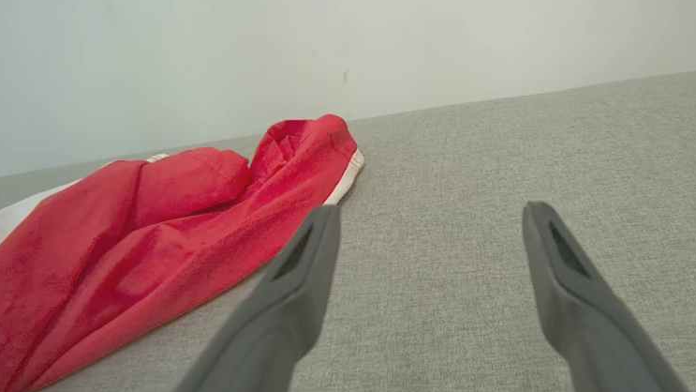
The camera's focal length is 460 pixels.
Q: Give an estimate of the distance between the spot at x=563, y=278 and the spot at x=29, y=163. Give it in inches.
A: 34.5
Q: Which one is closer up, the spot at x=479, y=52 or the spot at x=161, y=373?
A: spot at x=161, y=373
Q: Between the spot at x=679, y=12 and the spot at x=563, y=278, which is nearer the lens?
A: spot at x=563, y=278
